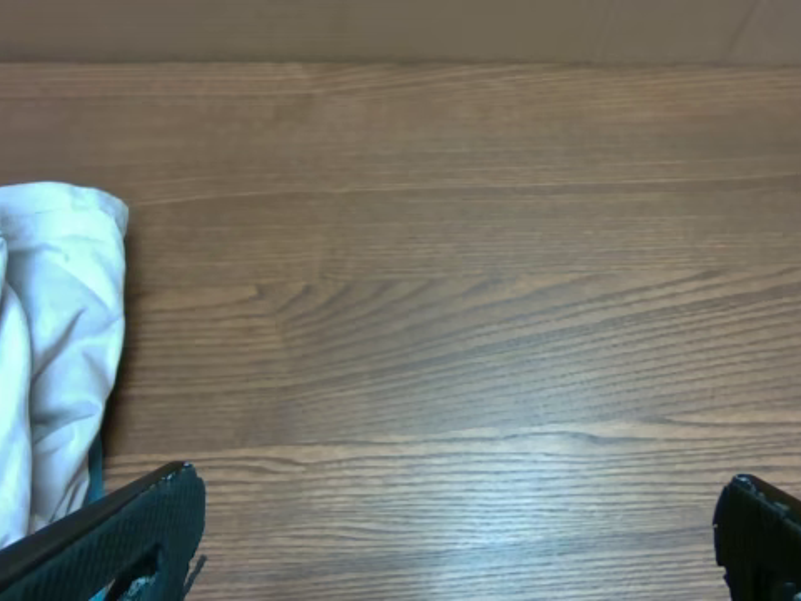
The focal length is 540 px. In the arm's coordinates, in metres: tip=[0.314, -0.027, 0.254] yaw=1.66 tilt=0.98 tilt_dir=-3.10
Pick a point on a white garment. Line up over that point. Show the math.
White garment: at (25, 244)
Spot straight below the gripper: (423, 575)
Gap right in the image ~ -0.260 m
Gap up in the image ~ 0.178 m
Image right, in the arm's axes = (cos(yaw), sin(yaw)) = (cos(1.66), sin(1.66)) = (-0.089, 0.996)
Image up, in the arm's axes = (-sin(yaw), cos(yaw)) = (-0.996, -0.089)
Move = gap right * image right + gap up * image up = -0.260 * (-0.089, 0.996) + 0.178 * (-0.996, -0.089) = (-0.154, -0.275) m
Goal = tip + move = (0.314, -0.027) + (-0.154, -0.275) = (0.160, -0.302) m
Length of the move = sqrt((-0.154)**2 + (-0.275)**2) = 0.315 m
Lined up already (within 0.02 m)? 0.315 >= 0.02, so no
